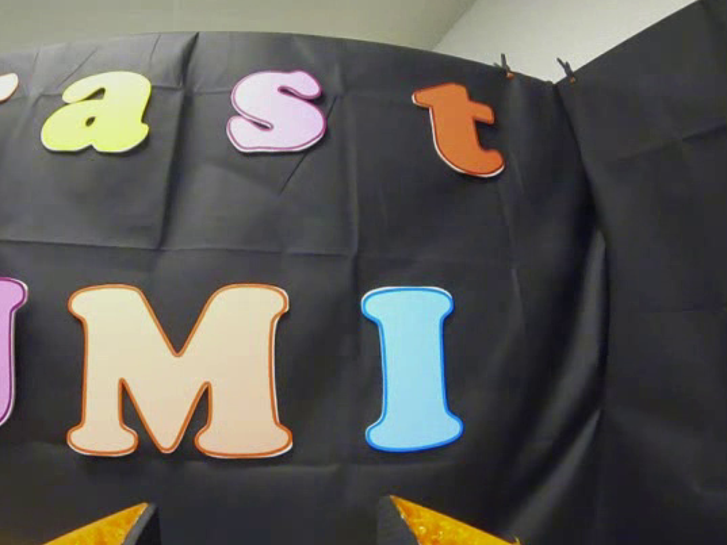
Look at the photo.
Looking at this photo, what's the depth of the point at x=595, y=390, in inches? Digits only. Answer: 31.3
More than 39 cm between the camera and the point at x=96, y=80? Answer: yes
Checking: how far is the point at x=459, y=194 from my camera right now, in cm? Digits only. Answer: 87.0
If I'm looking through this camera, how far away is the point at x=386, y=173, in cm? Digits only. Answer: 83.9
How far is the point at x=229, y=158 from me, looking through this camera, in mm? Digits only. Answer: 764
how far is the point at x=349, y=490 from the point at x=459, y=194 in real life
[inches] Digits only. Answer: 26.2
